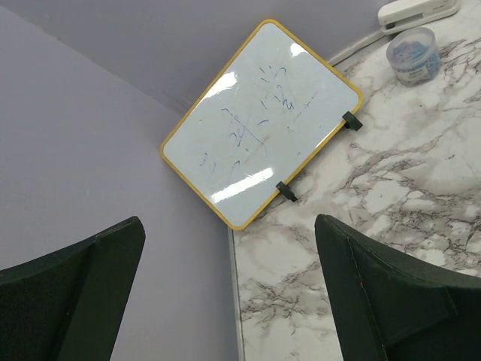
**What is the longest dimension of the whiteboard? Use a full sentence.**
The span of the whiteboard along its longest direction is 29.7 centimetres.

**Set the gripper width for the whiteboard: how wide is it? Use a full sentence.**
Width-wise, the whiteboard comes in at 20.9 centimetres.

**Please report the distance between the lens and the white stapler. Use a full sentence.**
In this image, the depth of the white stapler is roughly 45.3 centimetres.

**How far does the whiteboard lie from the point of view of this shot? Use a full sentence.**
From where the picture was taken, the whiteboard is about 47.8 centimetres away.

